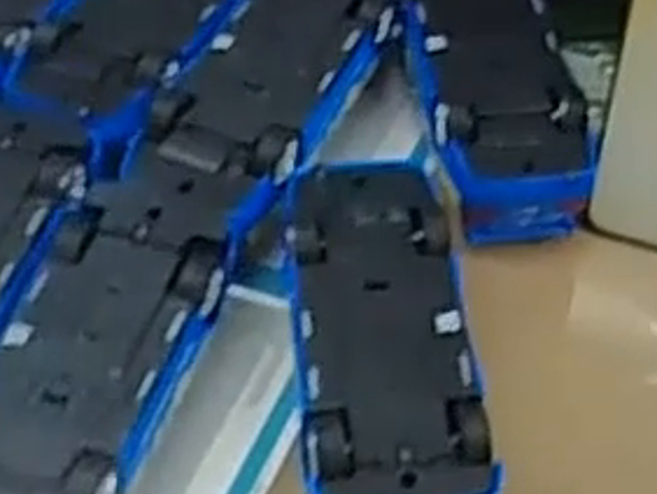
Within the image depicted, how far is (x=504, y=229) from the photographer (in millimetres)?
472

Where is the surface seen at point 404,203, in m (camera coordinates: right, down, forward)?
(0.024, -0.014, 0.439)

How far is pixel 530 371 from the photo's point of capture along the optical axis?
1.438ft

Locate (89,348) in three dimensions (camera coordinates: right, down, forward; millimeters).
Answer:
(-67, 28, 400)

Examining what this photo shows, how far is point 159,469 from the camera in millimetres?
424

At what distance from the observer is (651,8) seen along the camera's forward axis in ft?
1.424

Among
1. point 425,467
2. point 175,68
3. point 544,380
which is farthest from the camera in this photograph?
point 175,68

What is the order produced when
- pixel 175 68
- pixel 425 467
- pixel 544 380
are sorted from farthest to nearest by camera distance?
pixel 175 68 → pixel 544 380 → pixel 425 467

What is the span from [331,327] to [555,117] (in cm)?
11.7

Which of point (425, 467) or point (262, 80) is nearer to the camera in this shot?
point (425, 467)

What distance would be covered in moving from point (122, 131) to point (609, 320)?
0.171 m

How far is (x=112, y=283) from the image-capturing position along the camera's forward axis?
0.413 meters

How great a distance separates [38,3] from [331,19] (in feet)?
0.343

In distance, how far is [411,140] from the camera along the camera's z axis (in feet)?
1.691

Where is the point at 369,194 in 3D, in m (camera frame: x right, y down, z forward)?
(0.013, -0.017, 0.441)

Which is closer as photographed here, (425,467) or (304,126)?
(425,467)

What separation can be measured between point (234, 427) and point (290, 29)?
143 mm

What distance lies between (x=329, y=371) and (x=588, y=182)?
0.393ft

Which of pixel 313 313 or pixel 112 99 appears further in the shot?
pixel 112 99

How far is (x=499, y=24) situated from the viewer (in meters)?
0.494

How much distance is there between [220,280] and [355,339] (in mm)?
50

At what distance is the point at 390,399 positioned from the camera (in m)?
0.389

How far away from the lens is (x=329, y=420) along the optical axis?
38.3 centimetres
